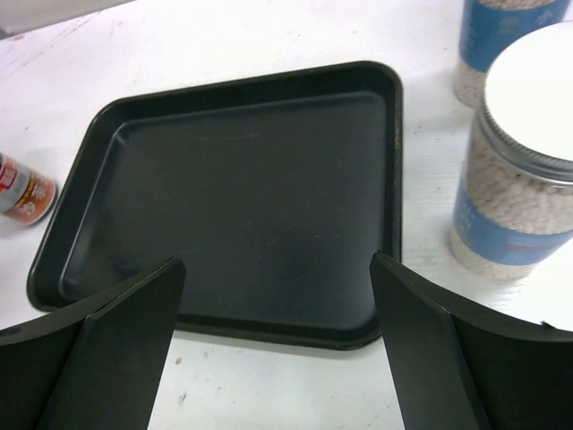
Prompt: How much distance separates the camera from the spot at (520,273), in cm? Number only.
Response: 21.2

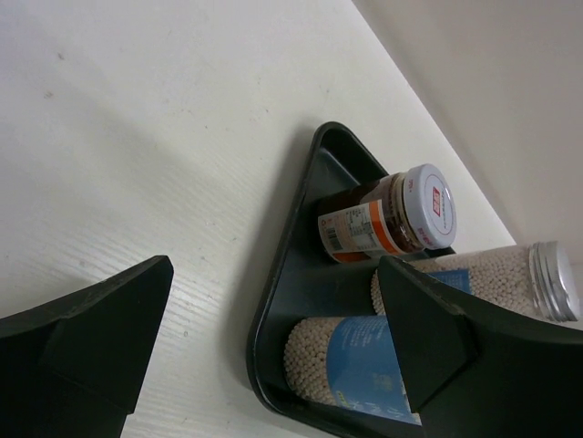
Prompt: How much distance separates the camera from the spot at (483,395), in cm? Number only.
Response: 7.0

